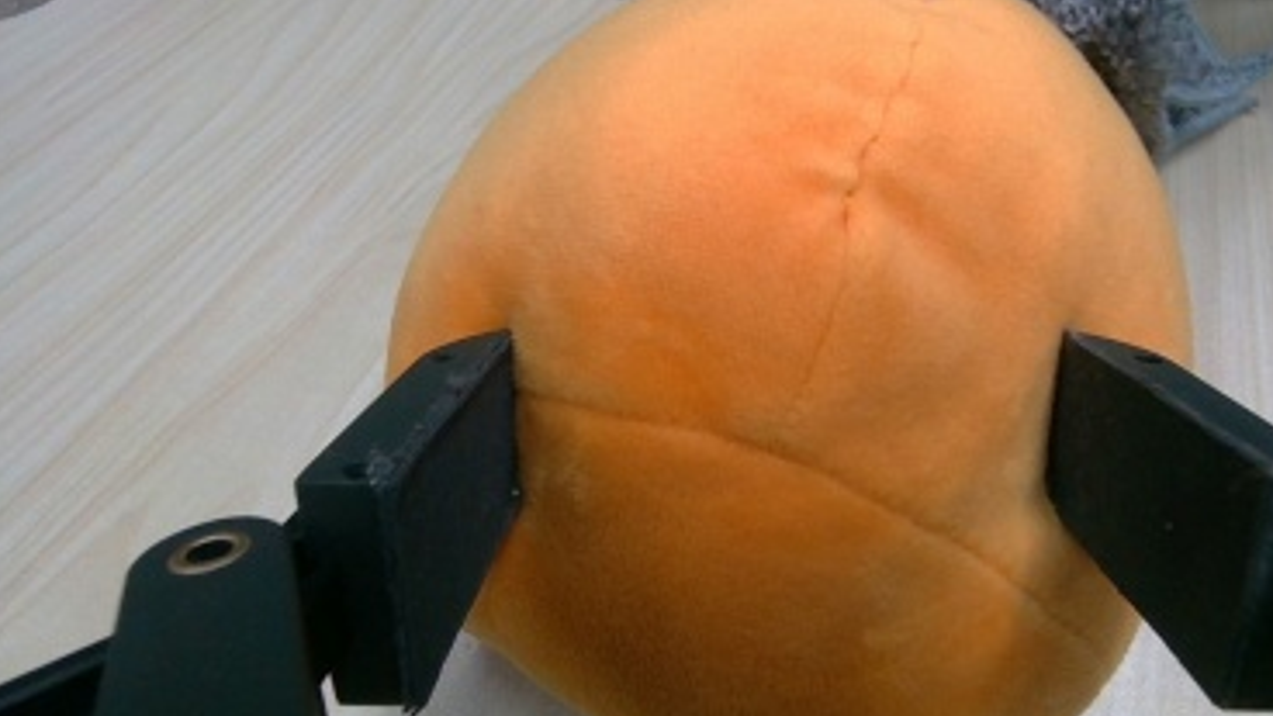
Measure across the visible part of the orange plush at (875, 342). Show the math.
Real size ≈ 10.2 cm
Edge pixels: (396, 342), (1188, 342)
Apparent size = 1188 − 396 = 792 px
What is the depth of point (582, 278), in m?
0.081
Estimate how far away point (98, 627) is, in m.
0.153
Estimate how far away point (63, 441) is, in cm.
18.3
